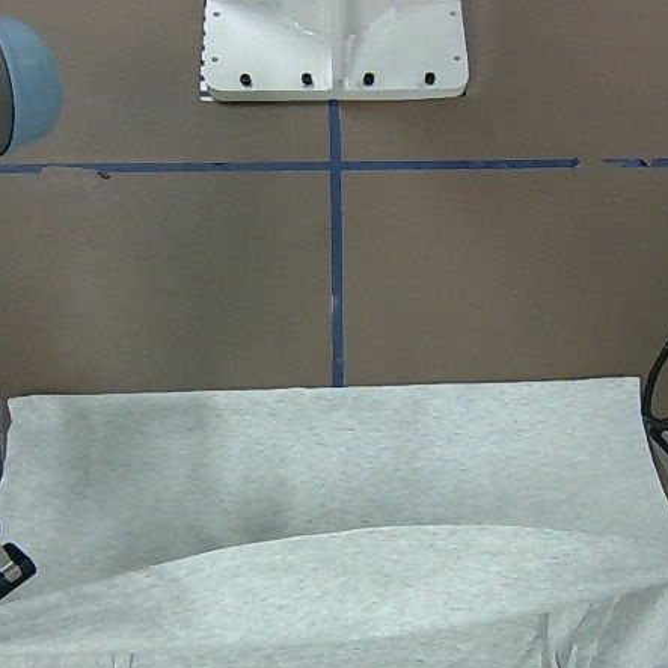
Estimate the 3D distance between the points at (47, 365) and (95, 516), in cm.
16.5
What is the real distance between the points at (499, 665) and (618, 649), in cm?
9.1
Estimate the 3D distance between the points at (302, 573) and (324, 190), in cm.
40.5
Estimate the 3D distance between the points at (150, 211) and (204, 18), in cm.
24.1
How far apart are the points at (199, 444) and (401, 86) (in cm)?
41.7
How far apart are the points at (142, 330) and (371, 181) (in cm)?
26.2
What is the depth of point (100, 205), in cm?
96.7
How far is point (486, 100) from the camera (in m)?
1.03
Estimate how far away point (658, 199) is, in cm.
100.9
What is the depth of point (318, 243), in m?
0.96
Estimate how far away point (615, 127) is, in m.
1.03
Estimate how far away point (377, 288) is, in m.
0.95
